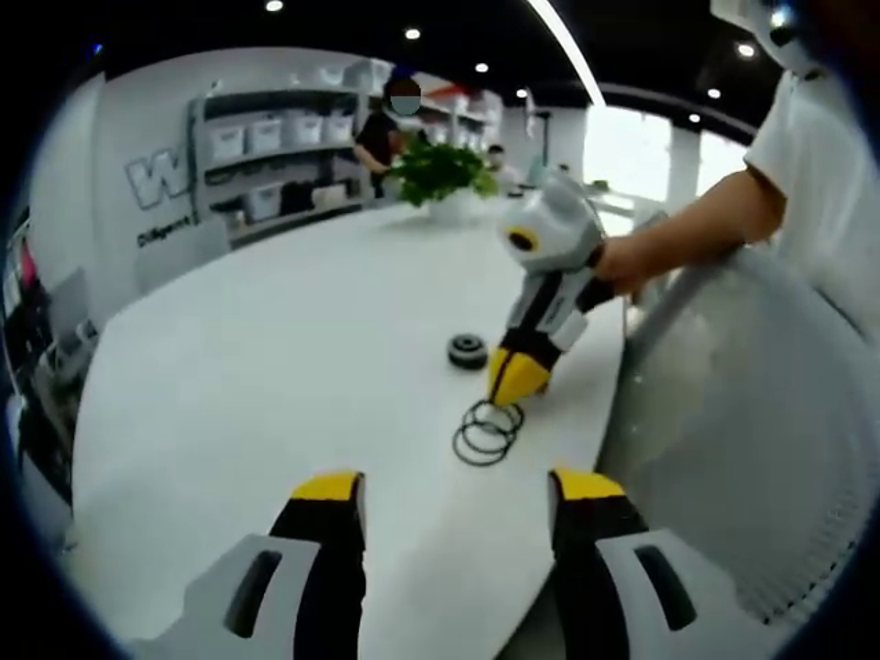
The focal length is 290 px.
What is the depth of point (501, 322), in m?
0.383
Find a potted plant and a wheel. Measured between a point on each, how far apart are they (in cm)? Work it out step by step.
Potted plant: pixel (442, 168), depth ≈ 78.8 cm
Wheel: pixel (466, 351), depth ≈ 29.7 cm
Difference in the image plane ≈ 53.3 cm
Depth difference = 78.8 − 29.7 = 49.1 cm
Straight-line distance = √(difference in the image plane² + depth difference²) = √(53.3² + 49.1²) = 72.5 cm
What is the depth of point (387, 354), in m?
0.323
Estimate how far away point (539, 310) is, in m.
0.255
